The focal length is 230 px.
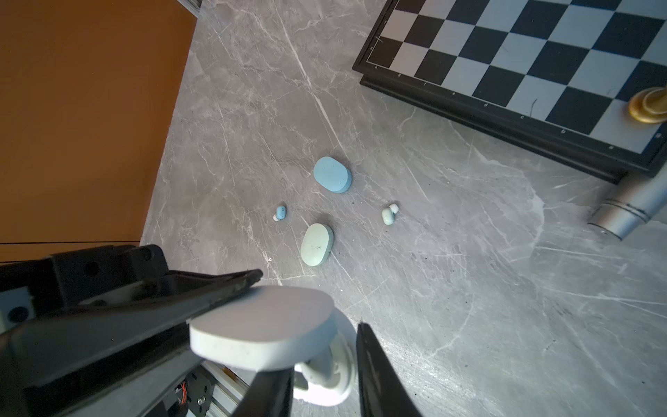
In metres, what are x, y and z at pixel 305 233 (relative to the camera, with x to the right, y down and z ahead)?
(-0.034, 0.048, 0.377)

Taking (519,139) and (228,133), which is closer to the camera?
(519,139)

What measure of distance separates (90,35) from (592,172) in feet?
2.795

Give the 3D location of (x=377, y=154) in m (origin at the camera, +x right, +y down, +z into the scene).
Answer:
(0.075, -0.064, 0.340)

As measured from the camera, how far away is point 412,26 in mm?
302

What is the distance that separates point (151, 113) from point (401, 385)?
76.4cm

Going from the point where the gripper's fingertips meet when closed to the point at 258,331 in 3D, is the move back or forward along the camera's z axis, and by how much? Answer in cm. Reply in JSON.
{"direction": "back", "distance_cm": 1.9}

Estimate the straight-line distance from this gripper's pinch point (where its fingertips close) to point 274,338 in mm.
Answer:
29

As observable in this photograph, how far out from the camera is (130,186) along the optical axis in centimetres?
59.6

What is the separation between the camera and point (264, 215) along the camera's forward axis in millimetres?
418

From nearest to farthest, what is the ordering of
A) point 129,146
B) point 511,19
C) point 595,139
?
point 595,139
point 511,19
point 129,146

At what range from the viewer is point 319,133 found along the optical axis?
388mm

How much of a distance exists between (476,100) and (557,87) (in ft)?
0.224

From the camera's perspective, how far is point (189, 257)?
1.623ft

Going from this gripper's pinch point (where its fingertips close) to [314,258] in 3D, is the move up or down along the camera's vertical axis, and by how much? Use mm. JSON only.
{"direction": "down", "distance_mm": 26}

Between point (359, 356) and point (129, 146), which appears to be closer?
point (359, 356)

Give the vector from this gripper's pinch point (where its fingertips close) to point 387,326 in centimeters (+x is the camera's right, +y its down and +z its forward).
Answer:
(8.2, 10.3, 21.3)

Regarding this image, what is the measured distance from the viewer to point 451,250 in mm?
285

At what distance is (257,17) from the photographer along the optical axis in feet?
1.604

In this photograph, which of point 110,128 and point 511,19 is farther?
point 110,128

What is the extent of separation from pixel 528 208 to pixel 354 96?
0.265m

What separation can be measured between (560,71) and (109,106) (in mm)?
787

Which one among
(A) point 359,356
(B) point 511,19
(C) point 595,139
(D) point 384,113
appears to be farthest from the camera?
(D) point 384,113

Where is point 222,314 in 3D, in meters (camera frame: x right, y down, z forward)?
(-0.039, 0.040, 0.089)

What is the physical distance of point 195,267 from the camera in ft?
1.582

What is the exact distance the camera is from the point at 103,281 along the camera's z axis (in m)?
0.121

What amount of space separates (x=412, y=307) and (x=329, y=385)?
0.231 m
